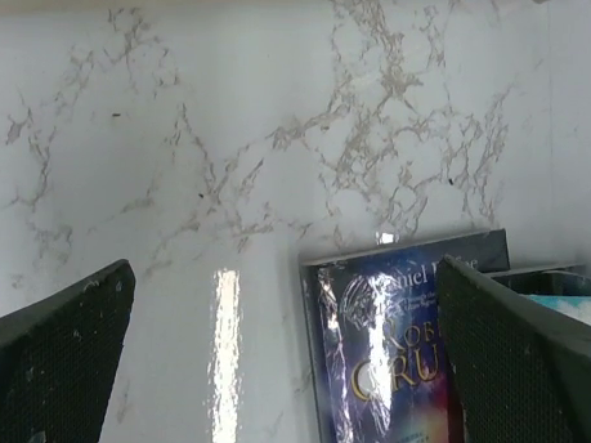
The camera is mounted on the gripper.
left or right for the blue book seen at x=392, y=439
Right for the blue book seen at x=392, y=439.
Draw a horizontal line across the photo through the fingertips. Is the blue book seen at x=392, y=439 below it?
Yes.
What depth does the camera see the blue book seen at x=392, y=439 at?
About 288 mm from the camera.
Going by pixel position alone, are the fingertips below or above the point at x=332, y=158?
In the frame, the fingertips are below the point at x=332, y=158.
